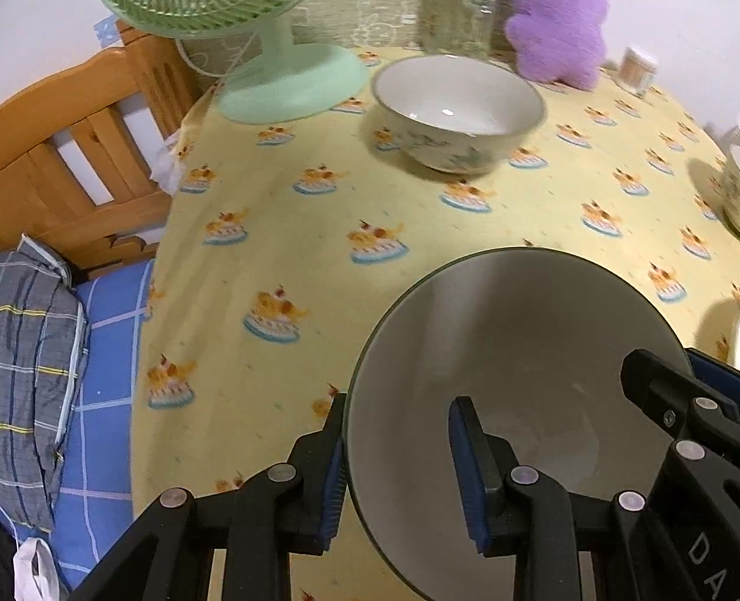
What distance is the spot at pixel (120, 97) from the camera at?
1. 372 mm
2. 232 mm
Answer:
1. 372 mm
What's the camera depth reading for the spot at pixel (565, 207)?
1. 256 mm
2. 512 mm
Answer:
1. 256 mm
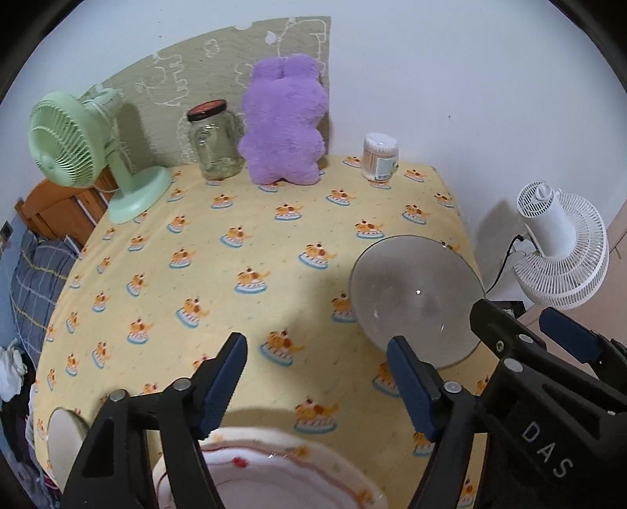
What distance is the spot at pixel (284, 235) from the camera at?
1. 312 mm
2. 152 mm
3. 218 mm
Answer:
1. 312 mm
What's the camera depth reading for the spot at pixel (148, 390)?
1. 198 mm
2. 818 mm
3. 402 mm
Answer:
1. 198 mm
